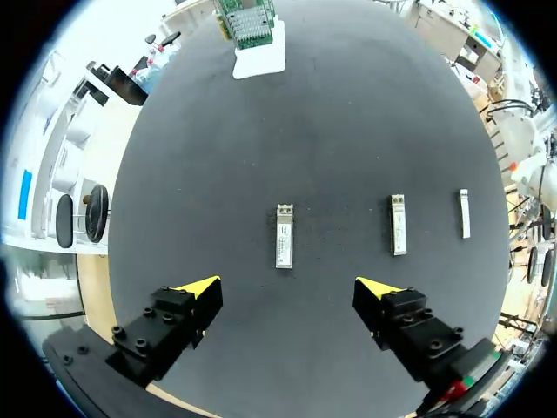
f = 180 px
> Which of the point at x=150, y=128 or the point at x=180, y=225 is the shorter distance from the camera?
point at x=180, y=225
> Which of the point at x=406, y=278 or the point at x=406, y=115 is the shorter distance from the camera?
point at x=406, y=278
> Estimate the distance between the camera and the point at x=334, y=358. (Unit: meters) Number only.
0.131
